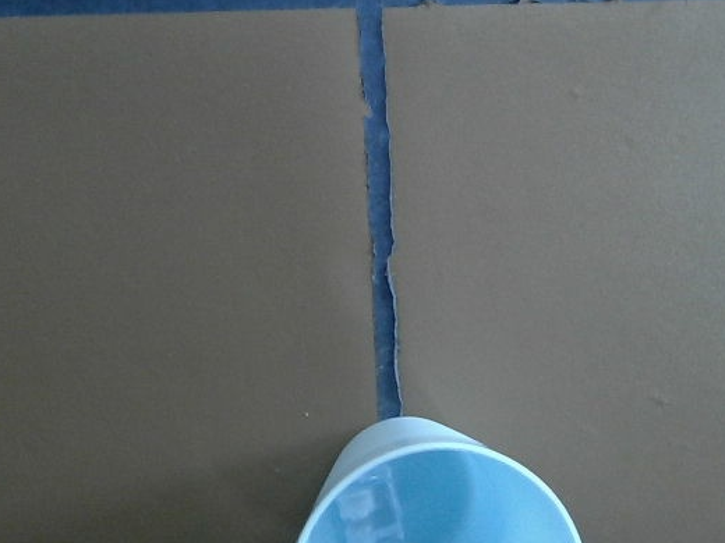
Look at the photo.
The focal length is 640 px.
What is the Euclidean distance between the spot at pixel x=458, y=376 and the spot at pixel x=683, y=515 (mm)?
The straight-line distance between the spot at pixel x=458, y=376 and the spot at pixel x=683, y=515 is 106 mm.
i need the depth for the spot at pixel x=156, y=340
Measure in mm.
The image puts the spot at pixel x=156, y=340 at a depth of 241 mm.
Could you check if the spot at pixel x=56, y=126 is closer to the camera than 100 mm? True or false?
false
